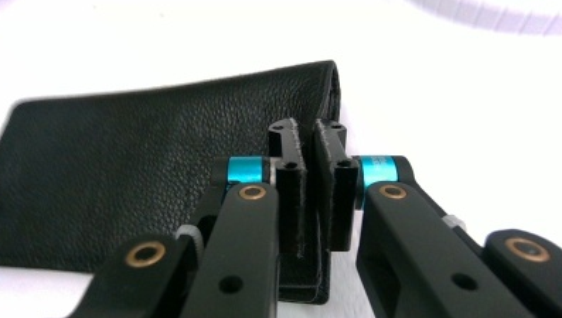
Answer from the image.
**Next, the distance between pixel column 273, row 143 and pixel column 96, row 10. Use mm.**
Approximately 228 mm.

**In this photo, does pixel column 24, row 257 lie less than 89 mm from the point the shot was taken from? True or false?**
false

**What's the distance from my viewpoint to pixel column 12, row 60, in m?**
Pixel column 12, row 60 sits about 0.236 m away.

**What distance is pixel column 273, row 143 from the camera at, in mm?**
Around 109 mm.

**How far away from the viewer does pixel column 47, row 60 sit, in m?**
The camera is 0.226 m from pixel column 47, row 60.

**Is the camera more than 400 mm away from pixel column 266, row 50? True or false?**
false

